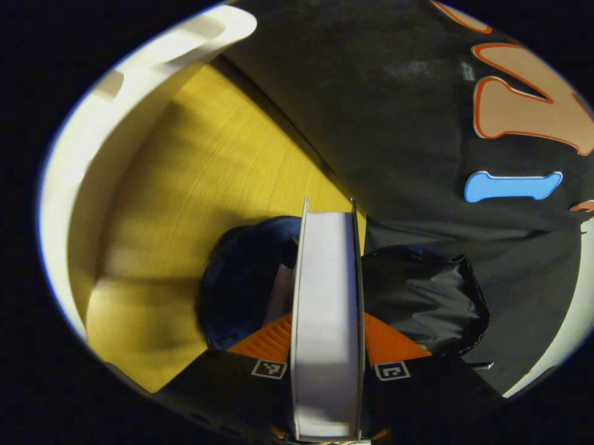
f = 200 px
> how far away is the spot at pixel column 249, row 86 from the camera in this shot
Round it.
In this image, the depth of the spot at pixel column 249, row 86 is roughly 26 centimetres.
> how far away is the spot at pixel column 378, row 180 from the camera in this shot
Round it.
In this image, the depth of the spot at pixel column 378, row 180 is roughly 39 centimetres.
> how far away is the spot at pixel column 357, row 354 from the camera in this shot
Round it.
In this image, the depth of the spot at pixel column 357, row 354 is roughly 8 centimetres.
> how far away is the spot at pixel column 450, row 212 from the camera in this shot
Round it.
In this image, the depth of the spot at pixel column 450, row 212 is roughly 41 centimetres.
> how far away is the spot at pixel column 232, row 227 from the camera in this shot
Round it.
In this image, the depth of the spot at pixel column 232, row 227 is roughly 26 centimetres.
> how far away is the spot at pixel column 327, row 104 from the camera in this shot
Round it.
In this image, the depth of the spot at pixel column 327, row 104 is roughly 23 centimetres.
